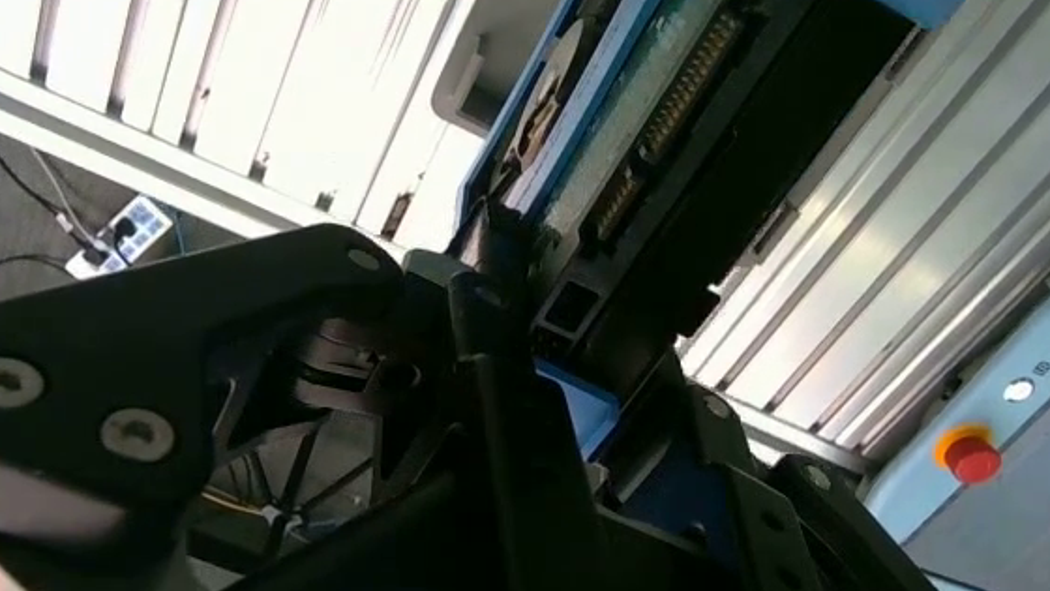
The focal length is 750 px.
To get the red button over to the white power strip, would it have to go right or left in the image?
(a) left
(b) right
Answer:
(a)
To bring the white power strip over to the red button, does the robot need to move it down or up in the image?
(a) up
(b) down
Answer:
(b)
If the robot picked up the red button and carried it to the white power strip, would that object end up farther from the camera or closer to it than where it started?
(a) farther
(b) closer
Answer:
(a)
